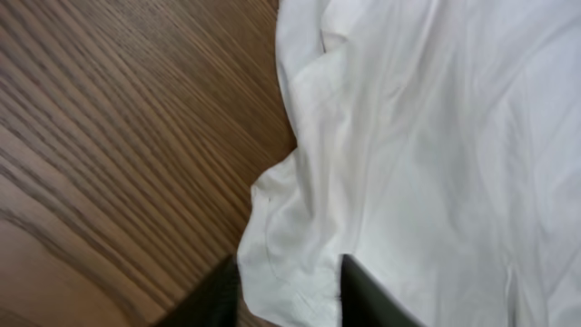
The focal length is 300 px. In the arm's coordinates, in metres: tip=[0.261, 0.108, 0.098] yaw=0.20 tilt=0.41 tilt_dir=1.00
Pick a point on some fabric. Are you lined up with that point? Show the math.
Fabric: at (424, 184)
Going straight down, the gripper lands at: (241, 187)
Error right in the image ≈ 0.155 m
Error up in the image ≈ -0.008 m
Image right, in the arm's axes = (cos(yaw), sin(yaw)) = (cos(0.20), sin(0.20)) = (0.980, 0.199)
Image up, in the arm's axes = (-sin(yaw), cos(yaw)) = (-0.199, 0.980)
Move = error right × image right + error up × image up = 0.155 × (0.980, 0.199) + (-0.008) × (-0.199, 0.980) = (0.153, 0.023) m
New position = tip + move = (0.261, 0.108) + (0.153, 0.023) = (0.414, 0.131) m
Distance to move = √(0.153² + 0.023²) = 0.155 m
Lined up (within 0.02 m)? 0.155 ≥ 0.02, so no
